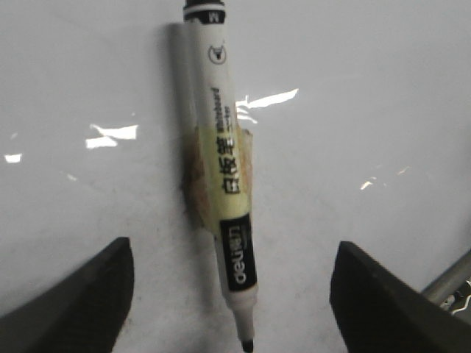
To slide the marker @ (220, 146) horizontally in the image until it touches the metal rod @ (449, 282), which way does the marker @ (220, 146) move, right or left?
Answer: right
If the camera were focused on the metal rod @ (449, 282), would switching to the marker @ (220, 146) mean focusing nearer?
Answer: yes
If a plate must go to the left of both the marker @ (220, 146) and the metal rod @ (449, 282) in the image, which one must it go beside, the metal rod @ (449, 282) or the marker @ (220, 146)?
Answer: the marker
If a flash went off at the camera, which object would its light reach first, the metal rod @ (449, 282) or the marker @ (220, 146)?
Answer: the marker
